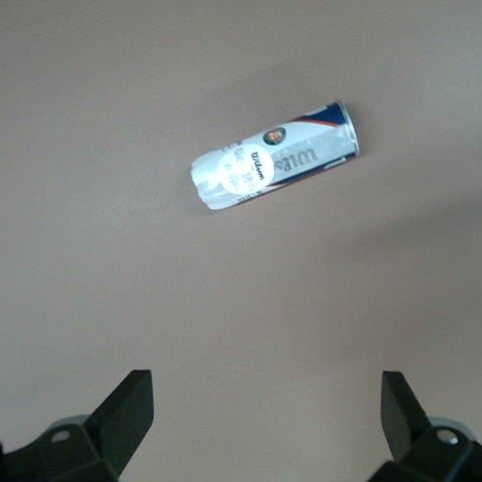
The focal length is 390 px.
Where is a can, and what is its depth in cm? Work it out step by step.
Pixel: (300, 148)
Edge pixels: (197, 189), (354, 126)
Apparent size = √((354 - 197)² + (189 - 126)²) = 169 px
Physical size ≈ 20.9 cm
Distance from the camera = focal length × physical size / apparent size = 390 × 20.9 / 169 = 48.2 cm
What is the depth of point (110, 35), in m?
0.526
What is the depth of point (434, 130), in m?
0.539
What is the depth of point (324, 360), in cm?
60.3
